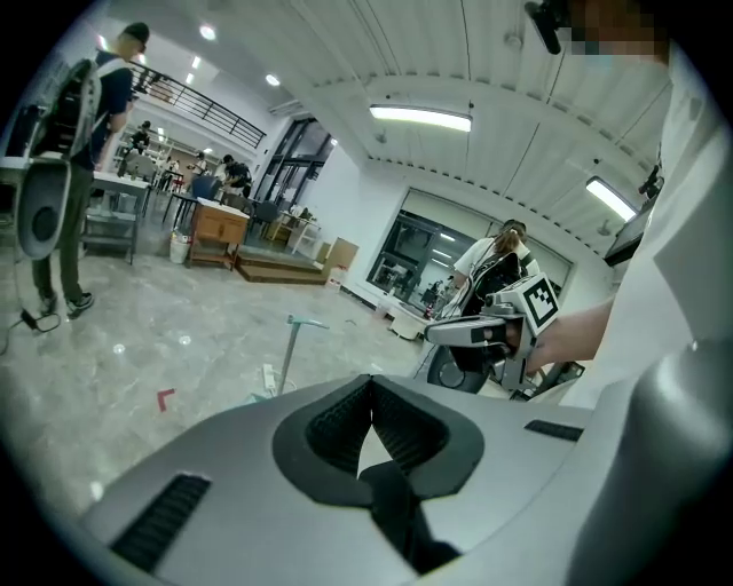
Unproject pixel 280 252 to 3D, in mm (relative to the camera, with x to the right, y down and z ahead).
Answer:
(-1638, -715, 3028)

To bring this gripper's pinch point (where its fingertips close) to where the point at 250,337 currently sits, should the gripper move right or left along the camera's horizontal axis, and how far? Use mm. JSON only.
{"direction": "left", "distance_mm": 913}

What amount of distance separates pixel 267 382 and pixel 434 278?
3150 mm

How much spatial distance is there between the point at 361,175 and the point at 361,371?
3.893 meters

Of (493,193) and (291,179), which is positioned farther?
(291,179)

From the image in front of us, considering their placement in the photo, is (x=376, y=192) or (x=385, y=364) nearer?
(x=385, y=364)

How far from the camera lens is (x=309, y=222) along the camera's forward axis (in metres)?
3.241

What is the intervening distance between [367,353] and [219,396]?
54.33 inches

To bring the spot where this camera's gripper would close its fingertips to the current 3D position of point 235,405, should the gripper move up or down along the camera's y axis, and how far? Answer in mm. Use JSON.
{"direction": "down", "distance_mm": 535}

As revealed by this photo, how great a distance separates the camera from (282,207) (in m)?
4.812

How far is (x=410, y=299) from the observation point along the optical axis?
3421 millimetres

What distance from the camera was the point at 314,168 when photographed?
4416mm

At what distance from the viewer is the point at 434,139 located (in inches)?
76.09

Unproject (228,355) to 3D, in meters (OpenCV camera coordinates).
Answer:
(-0.900, 0.422, 0.915)

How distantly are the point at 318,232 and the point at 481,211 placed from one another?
3.254 metres

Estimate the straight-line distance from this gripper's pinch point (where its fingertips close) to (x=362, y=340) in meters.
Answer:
1.973

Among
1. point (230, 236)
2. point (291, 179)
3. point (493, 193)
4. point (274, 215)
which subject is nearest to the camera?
point (230, 236)

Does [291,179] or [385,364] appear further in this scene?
[291,179]

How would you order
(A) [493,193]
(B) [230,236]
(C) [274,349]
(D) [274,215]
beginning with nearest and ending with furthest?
(C) [274,349] < (B) [230,236] < (A) [493,193] < (D) [274,215]

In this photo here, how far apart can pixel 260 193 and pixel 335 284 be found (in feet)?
16.647

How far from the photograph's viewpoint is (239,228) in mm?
1781

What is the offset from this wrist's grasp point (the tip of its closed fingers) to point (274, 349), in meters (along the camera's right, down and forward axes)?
(-0.718, 0.399, 1.090)

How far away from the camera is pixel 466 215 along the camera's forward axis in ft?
9.402

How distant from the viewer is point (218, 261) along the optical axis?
6.362 ft

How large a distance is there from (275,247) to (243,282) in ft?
4.987

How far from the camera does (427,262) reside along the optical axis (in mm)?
3308

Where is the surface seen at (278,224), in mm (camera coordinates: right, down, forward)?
(-2049, -1520, 3643)
